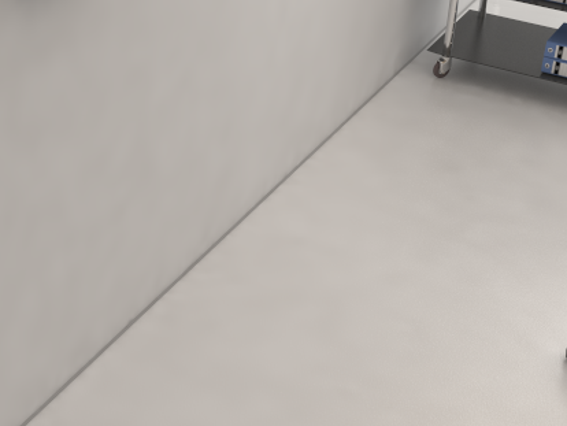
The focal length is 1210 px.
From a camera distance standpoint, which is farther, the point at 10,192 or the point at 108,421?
the point at 108,421

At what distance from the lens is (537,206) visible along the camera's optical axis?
4.72 m

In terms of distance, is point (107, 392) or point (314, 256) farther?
point (314, 256)

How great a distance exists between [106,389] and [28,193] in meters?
0.76

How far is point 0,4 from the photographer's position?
2.88 metres

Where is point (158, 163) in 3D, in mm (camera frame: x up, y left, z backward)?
(155, 395, -3819)

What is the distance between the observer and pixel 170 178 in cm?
392

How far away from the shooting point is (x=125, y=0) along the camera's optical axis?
3.38 metres

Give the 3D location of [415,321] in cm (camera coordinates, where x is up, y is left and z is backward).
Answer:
(-36, -44, -405)

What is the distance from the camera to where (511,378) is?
150 inches

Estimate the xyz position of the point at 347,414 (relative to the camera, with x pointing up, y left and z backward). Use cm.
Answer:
(-60, -19, -363)

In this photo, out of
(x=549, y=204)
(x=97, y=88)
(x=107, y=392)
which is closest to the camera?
(x=97, y=88)

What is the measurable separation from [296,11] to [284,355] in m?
1.33

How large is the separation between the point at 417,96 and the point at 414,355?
187cm

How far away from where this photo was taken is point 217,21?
12.8 ft

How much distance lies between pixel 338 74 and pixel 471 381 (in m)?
1.68

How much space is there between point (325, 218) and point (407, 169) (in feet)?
1.72

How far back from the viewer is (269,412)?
3.61 meters

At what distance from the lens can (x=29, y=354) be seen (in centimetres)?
343

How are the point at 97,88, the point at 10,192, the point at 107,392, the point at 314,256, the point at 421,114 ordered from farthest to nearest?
1. the point at 421,114
2. the point at 314,256
3. the point at 107,392
4. the point at 97,88
5. the point at 10,192

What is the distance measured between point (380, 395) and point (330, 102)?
1.66 meters

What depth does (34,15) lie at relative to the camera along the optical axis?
3016 millimetres

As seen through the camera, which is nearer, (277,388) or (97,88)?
(97,88)
